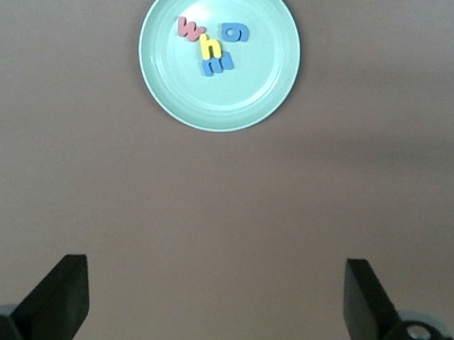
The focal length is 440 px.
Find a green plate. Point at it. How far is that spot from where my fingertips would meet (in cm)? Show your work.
Where the fingertips would meet: at (217, 280), depth ≈ 16.4 cm
Green plate: at (219, 105), depth ≈ 57.3 cm
Ahead = object depth - fingertip depth = 57.3 - 16.4 = 40.9 cm
Right of the fingertips ≈ -2.3 cm
Down from the fingertips ≈ -7.5 cm
Distance = √(ahead² + right² + down²) = √(40.9² + (-2.3)² + (-7.5)²) = 41.6 cm
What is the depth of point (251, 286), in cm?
64.1
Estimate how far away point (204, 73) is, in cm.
56.4
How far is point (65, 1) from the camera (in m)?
0.550
